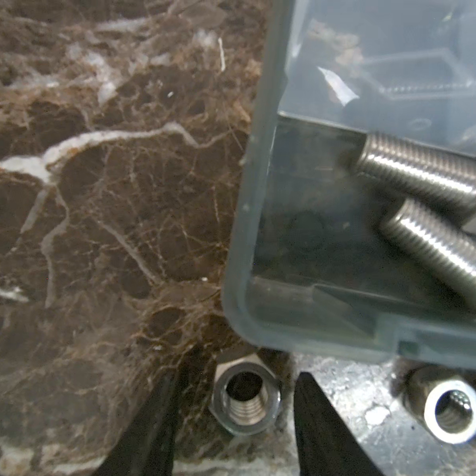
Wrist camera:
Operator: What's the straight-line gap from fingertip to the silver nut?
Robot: about 0.5 inches
